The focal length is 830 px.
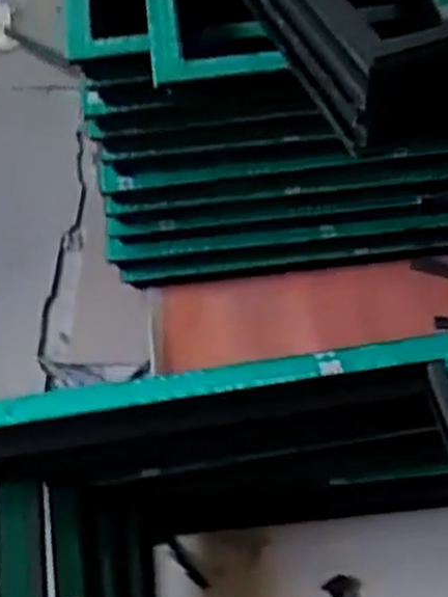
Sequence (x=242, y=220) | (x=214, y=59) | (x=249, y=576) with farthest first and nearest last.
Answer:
(x=242, y=220), (x=249, y=576), (x=214, y=59)

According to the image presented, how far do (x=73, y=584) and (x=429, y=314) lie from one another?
1.092m

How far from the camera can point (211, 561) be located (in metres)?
1.532

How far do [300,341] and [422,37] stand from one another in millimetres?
1096

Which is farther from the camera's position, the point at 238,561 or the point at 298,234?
the point at 298,234

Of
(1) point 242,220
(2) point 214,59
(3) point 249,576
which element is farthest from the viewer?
(1) point 242,220

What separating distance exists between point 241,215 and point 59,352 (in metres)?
0.523

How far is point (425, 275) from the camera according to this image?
6.450ft

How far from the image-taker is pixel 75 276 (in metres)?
2.062

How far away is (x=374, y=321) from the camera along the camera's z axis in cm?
204.1

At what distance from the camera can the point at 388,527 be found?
1.539m

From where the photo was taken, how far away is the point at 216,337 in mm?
2034

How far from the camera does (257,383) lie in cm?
123.9

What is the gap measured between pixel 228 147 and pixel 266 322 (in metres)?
0.502

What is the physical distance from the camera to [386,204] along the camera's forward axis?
72.04 inches

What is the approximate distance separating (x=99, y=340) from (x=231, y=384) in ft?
2.519

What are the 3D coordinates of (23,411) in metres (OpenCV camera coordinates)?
(-0.298, 0.169, 1.207)

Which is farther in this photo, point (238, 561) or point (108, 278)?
point (108, 278)

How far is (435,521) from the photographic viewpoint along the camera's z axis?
153.3cm

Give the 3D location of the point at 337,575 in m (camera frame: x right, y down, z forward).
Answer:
(0.211, 0.514, 1.489)

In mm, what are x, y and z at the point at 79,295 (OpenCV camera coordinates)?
(-354, -4, 2021)

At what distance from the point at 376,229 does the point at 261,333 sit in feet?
1.234
